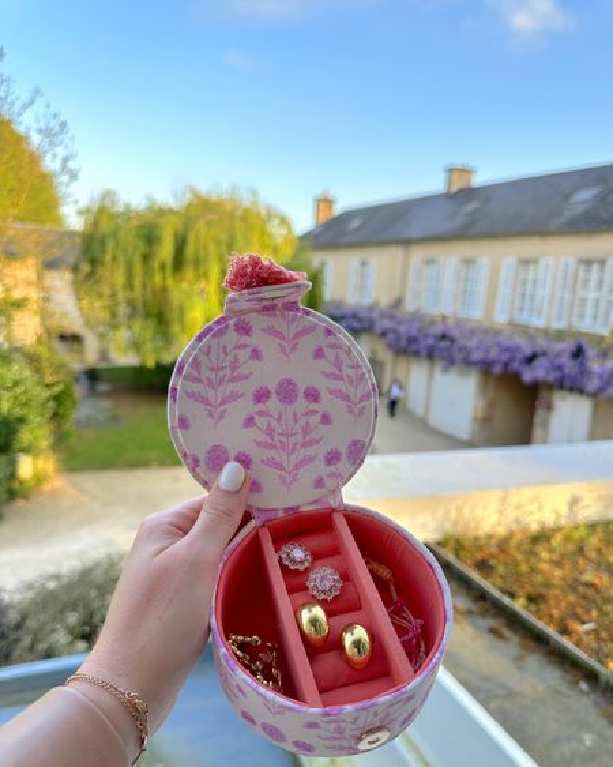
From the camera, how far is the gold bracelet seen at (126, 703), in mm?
299mm, roughly.
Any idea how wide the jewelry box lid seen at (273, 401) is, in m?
Around 0.099m across.
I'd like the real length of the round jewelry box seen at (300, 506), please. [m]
About 0.225m, I think.
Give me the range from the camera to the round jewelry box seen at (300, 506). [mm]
Estimated at 353mm.
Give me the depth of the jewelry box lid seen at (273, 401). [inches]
Close to 13.3in.
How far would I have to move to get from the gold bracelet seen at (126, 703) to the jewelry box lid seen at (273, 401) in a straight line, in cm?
Estimated: 14.7cm.
